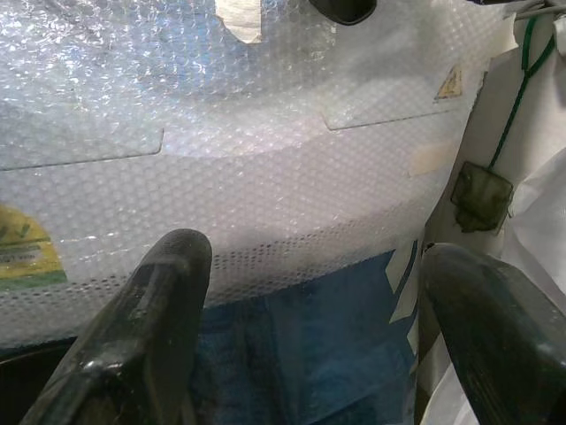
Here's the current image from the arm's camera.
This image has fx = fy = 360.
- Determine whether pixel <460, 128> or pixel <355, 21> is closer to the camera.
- Pixel <355, 21>.
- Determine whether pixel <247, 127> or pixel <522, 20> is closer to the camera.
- Pixel <247, 127>.
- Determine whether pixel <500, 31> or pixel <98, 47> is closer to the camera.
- Pixel <98, 47>.
